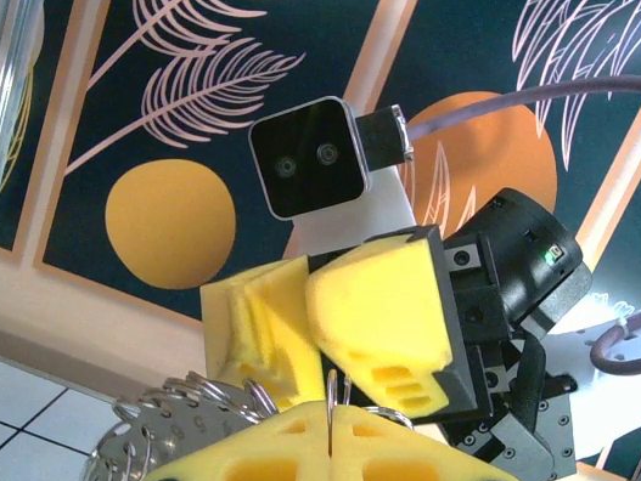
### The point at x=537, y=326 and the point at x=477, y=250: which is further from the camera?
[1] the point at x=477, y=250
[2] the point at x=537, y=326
2

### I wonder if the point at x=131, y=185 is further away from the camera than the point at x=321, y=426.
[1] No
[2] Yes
2

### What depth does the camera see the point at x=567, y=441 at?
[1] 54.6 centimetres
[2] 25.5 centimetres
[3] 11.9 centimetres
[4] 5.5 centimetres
2

